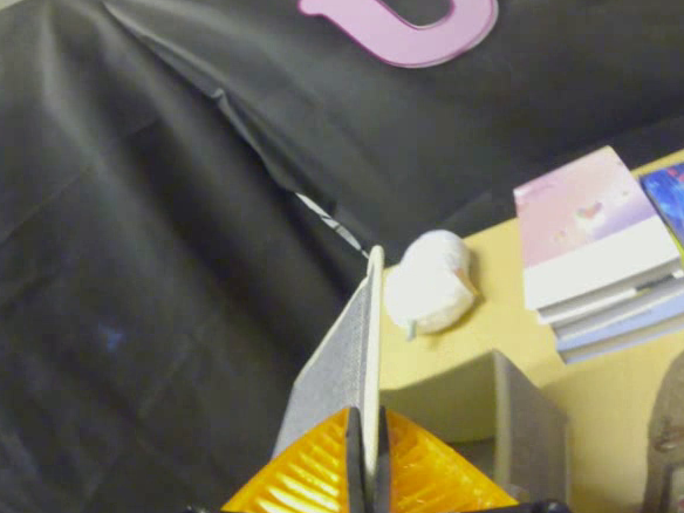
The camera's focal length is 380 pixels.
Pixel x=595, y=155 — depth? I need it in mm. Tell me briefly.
In camera coordinates, pixel x=595, y=155 has a depth of 418mm.
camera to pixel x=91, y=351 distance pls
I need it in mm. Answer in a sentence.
The distance between the camera and pixel x=91, y=351 comes out to 522mm.
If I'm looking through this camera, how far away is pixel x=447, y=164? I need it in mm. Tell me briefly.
Pixel x=447, y=164 lies at roughly 707mm from the camera.
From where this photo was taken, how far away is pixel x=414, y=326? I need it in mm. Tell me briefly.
The scene depth at pixel x=414, y=326 is 518mm.
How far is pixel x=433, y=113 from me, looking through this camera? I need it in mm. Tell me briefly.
The camera sees pixel x=433, y=113 at a depth of 643mm.
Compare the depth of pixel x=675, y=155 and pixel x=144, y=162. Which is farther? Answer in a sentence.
Between pixel x=675, y=155 and pixel x=144, y=162, the greater distance from the camera belongs to pixel x=144, y=162.
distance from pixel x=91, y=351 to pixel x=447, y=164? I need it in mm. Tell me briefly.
A string stretched from pixel x=91, y=351 to pixel x=447, y=164 would measure 753mm.
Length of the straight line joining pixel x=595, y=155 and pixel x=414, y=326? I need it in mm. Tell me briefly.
The estimated distance from pixel x=414, y=326 to pixel x=595, y=155 is 374mm.
